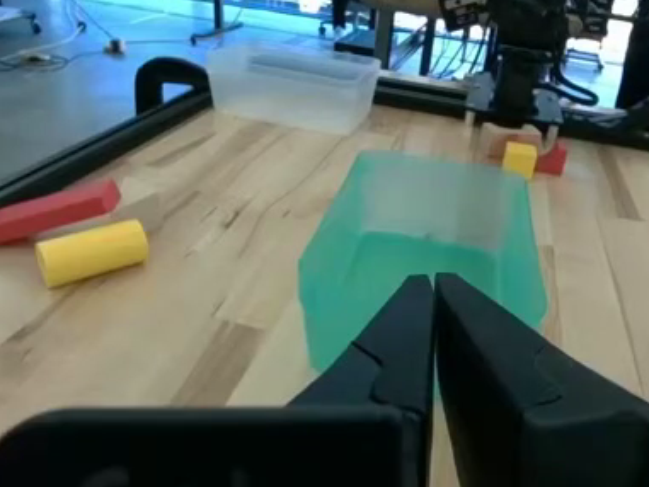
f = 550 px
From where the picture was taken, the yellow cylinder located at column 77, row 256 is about 34.1 centimetres away.
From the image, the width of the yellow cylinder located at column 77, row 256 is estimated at 2.8 centimetres.
